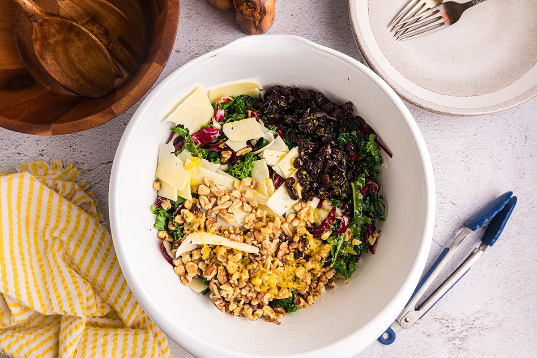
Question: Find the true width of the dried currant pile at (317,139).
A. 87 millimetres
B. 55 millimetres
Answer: A

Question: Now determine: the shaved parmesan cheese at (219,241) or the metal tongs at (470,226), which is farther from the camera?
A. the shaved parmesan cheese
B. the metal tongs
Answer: B

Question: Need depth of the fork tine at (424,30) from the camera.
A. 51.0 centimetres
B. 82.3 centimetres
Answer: A

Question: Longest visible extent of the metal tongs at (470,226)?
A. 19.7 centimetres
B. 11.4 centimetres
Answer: A

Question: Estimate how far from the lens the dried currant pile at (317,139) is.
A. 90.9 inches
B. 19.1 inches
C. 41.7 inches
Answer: B

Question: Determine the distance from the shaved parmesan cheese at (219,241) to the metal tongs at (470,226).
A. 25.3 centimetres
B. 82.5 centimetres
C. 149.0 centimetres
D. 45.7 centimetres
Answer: A

